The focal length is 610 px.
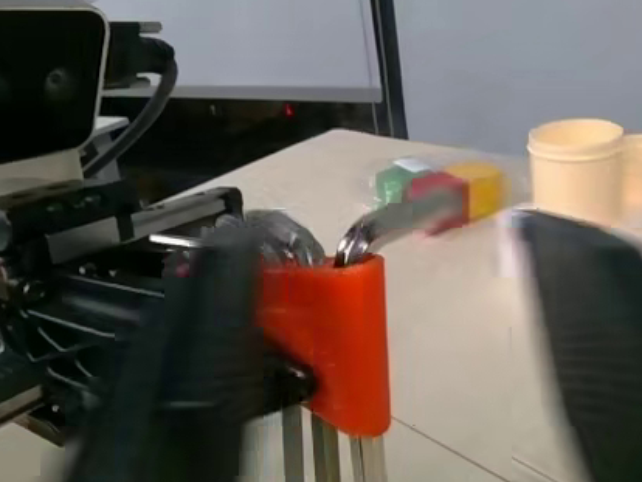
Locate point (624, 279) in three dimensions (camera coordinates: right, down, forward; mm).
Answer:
(36, 5, 74)

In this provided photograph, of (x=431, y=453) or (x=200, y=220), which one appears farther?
(x=431, y=453)

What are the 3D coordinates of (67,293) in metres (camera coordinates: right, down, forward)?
(-0.055, 0.011, 0.132)

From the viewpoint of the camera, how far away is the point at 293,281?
0.10 m

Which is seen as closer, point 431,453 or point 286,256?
point 286,256

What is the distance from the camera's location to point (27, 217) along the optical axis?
0.14 meters

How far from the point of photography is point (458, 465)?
1.003 ft

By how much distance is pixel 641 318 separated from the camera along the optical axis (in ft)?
0.23

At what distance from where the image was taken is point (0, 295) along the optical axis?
13.8 centimetres

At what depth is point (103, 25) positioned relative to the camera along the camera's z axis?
5.86 inches

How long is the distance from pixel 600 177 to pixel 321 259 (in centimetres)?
34.8

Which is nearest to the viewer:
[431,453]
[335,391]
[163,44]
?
[335,391]

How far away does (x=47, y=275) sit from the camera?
0.448 feet

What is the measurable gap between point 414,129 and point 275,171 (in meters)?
0.43

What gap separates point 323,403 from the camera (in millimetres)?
103

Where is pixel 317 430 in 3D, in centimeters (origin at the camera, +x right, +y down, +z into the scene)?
(-0.1, 3.3, 10.9)

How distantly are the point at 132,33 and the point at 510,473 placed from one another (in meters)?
0.25

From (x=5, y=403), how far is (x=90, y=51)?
8.5 cm

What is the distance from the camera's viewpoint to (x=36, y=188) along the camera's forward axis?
0.15 metres

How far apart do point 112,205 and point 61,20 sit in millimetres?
46

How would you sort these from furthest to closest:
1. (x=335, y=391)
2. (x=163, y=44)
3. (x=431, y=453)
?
(x=431, y=453) > (x=163, y=44) > (x=335, y=391)

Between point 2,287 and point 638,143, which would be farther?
point 638,143

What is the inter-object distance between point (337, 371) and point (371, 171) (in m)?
0.62
